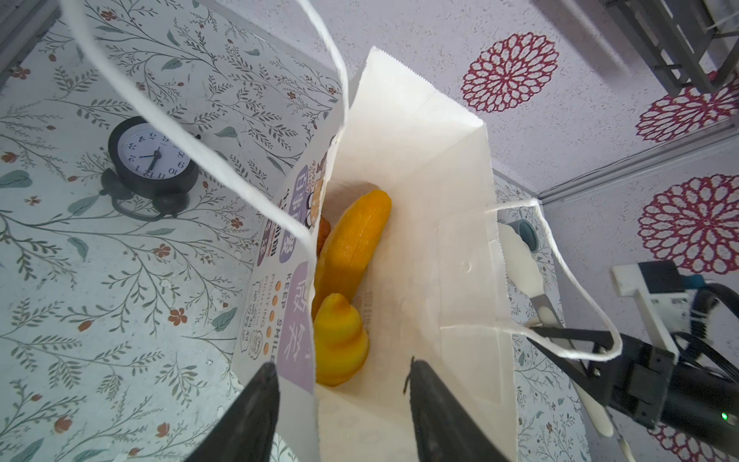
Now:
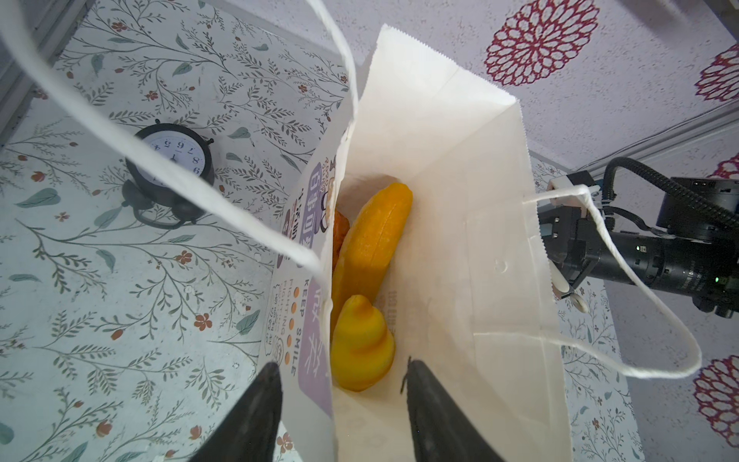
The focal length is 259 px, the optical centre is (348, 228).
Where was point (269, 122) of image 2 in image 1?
[256, 124]
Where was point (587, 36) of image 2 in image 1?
[548, 75]
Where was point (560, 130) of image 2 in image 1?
[525, 156]
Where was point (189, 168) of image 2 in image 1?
[174, 161]
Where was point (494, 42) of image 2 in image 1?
[470, 71]
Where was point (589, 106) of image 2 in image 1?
[550, 136]
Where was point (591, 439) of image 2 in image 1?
[545, 442]
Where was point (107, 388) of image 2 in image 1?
[69, 381]
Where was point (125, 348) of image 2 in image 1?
[92, 340]
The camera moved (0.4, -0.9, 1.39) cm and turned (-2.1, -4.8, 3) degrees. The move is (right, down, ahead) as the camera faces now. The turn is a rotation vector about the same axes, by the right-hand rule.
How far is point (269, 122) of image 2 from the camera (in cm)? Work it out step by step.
Same point in image 1: (256, 124)
Lens distortion: small
Corrected for the turn = (256, 124) rotated by (2.1, 4.8, -3) degrees = (273, 120)
Shift in x = 273 - 269 = 4 px, too small to triangulate
Depth ≈ 40.8 cm
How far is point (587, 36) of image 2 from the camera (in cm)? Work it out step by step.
Same point in image 1: (548, 75)
Lens distortion: small, but non-square pixels can throw off triangulation
Depth ≈ 46.3 cm
